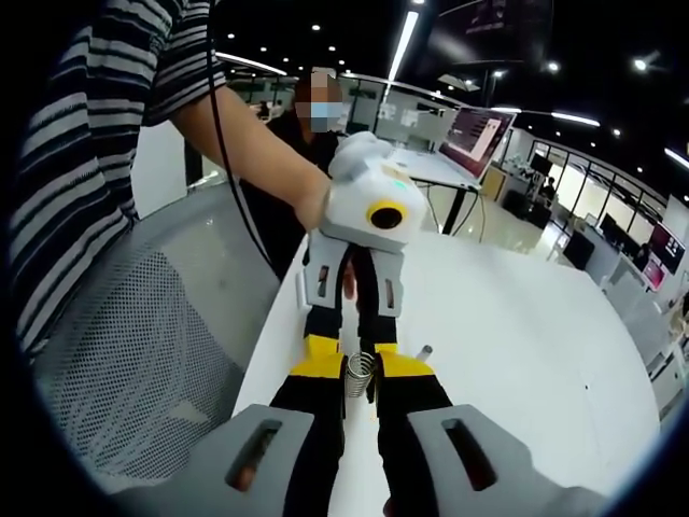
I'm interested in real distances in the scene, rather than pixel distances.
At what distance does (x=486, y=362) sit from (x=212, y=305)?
0.380 meters

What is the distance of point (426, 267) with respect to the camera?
1.488ft

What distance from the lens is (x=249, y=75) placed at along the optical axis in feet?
12.827

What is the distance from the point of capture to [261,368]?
22.5 centimetres

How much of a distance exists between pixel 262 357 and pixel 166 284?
0.453 ft

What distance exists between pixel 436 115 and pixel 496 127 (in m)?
5.178

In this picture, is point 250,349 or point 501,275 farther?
point 501,275

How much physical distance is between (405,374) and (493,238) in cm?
319.2

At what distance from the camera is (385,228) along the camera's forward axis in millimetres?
168

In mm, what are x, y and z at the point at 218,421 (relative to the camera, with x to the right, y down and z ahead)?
(-155, 190, 174)

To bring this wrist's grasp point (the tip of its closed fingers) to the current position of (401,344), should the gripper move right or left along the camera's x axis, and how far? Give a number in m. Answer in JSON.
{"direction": "right", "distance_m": 0.060}

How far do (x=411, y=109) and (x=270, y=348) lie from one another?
571.7cm

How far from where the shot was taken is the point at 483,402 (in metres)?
0.218

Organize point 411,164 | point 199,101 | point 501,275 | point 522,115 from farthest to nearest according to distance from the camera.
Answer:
point 522,115
point 411,164
point 501,275
point 199,101

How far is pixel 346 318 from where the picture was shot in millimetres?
314

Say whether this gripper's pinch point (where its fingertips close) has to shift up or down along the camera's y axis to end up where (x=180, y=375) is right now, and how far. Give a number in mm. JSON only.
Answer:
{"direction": "down", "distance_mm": 60}

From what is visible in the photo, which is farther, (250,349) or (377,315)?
(250,349)

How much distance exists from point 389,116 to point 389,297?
5608 mm

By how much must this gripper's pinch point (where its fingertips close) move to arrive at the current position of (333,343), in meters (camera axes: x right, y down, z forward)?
(-0.018, -0.002, 0.023)

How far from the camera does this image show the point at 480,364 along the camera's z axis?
0.270m

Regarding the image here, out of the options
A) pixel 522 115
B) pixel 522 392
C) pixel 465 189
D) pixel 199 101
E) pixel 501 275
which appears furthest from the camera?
pixel 522 115

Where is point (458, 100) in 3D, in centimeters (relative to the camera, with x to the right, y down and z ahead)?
(250.5, -373.5, 414.3)

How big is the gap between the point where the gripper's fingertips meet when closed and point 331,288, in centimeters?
6.1

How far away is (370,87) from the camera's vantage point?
4.396 metres

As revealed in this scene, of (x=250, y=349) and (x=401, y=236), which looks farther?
(x=250, y=349)

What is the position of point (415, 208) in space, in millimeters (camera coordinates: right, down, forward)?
(43, -33, 153)

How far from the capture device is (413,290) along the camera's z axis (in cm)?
38.8
